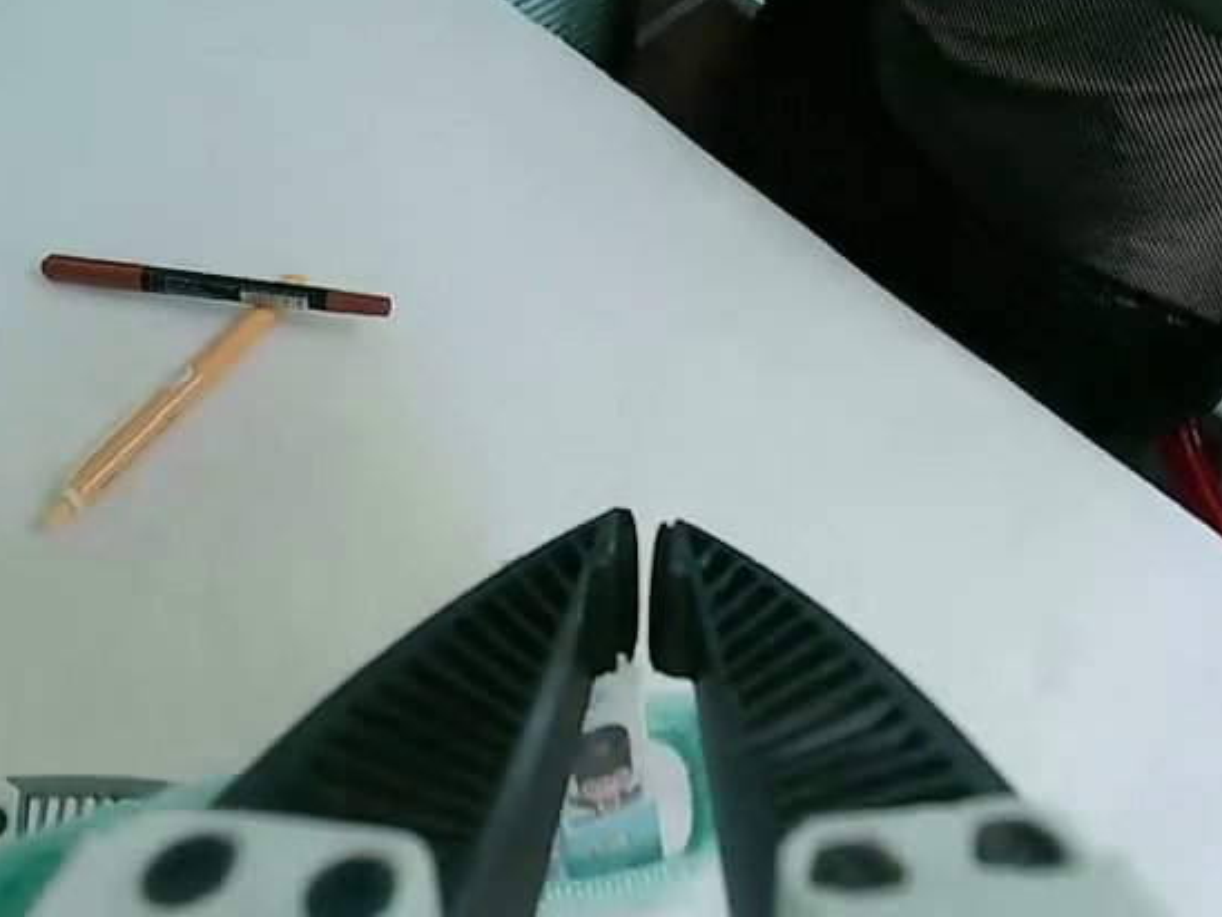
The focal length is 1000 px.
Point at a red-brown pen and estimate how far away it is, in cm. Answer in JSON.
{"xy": [217, 284], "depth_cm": 40.1}
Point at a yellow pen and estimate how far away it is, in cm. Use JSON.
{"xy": [166, 407], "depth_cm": 38.4}
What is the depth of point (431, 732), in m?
0.09
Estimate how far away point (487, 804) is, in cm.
8.6
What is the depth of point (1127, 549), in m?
0.48
